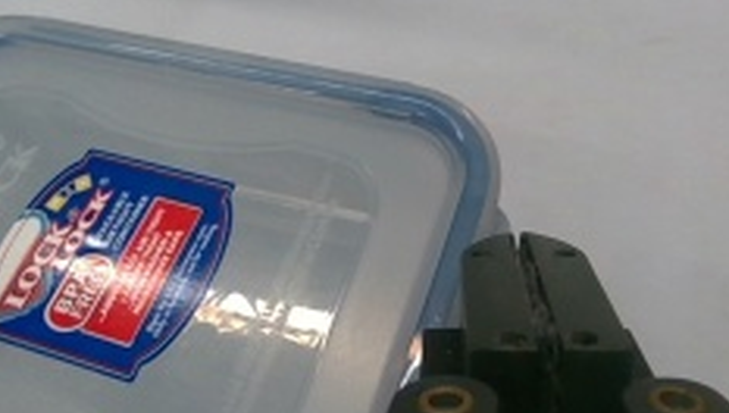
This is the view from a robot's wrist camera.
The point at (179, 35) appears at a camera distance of 8.7 inches.
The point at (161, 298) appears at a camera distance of 6.7 inches.
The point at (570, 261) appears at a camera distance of 4.2 inches.
